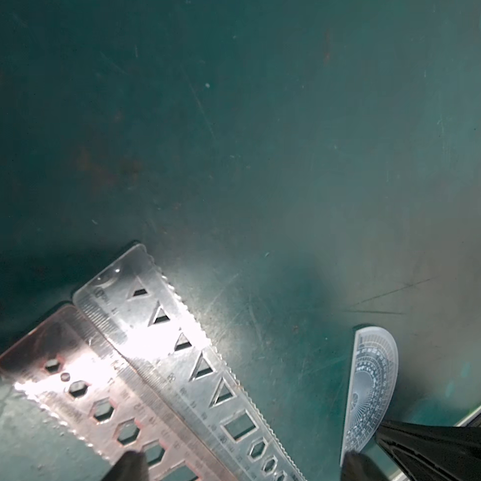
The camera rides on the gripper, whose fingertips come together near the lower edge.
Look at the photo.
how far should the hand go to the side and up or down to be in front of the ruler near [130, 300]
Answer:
left by 44 millimetres, up by 25 millimetres
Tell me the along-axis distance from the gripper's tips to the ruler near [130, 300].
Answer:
49 millimetres
